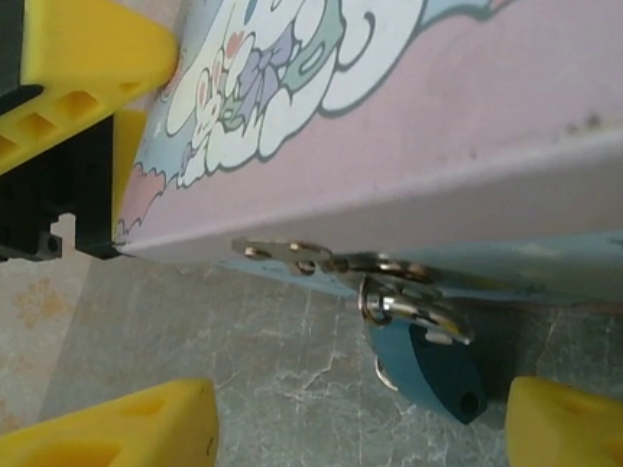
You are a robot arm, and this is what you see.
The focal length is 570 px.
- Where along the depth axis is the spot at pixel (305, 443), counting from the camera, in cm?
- 18.6 cm.
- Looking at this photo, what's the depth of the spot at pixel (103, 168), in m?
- It's about 0.228 m away.
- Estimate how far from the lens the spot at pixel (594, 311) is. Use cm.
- Somewhere near 10.9 cm.
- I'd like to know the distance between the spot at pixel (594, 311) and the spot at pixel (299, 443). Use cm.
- That's roughly 11.2 cm.
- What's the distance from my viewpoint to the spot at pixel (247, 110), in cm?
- About 9.0 cm from the camera.
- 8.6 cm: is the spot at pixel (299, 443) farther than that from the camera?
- Yes
